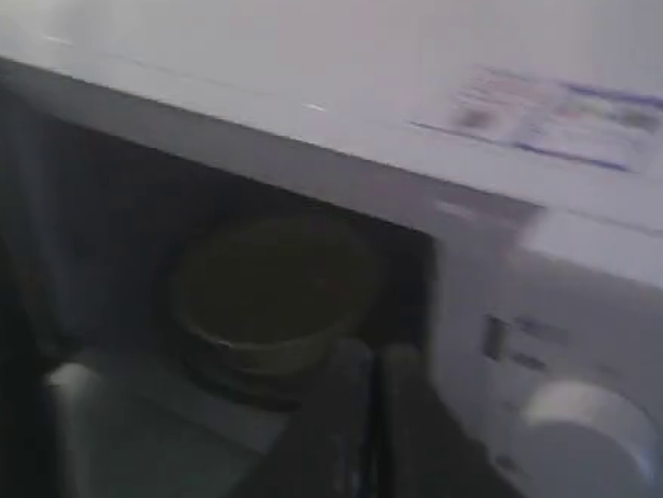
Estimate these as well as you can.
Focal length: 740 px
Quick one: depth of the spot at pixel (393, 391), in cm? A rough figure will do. I'd estimate 10 cm.
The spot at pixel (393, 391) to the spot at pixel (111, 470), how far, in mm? About 417 mm apart.
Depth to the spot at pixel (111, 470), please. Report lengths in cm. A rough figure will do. The camera is 47 cm from the spot at pixel (111, 470).
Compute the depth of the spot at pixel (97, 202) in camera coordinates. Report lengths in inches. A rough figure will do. Around 17 in.
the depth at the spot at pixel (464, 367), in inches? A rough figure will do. 11 in from the camera.
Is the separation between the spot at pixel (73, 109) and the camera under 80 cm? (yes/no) yes
